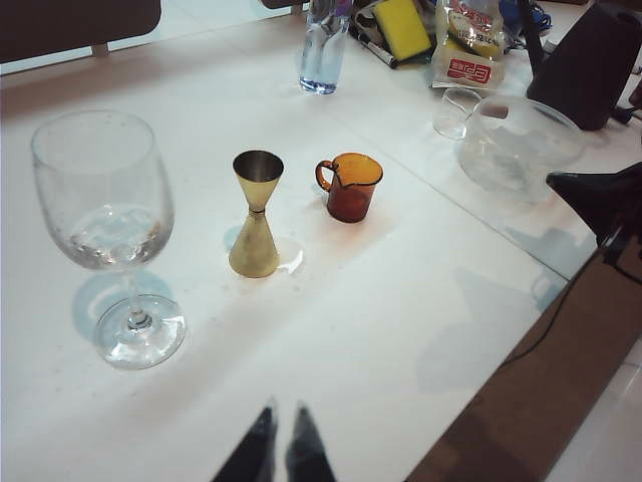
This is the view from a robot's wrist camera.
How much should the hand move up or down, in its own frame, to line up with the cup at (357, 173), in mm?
Move the gripper 102 mm down.

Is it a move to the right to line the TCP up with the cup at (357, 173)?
yes

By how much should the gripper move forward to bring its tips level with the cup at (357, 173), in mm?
The cup at (357, 173): 425 mm.

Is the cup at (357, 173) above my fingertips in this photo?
Yes.

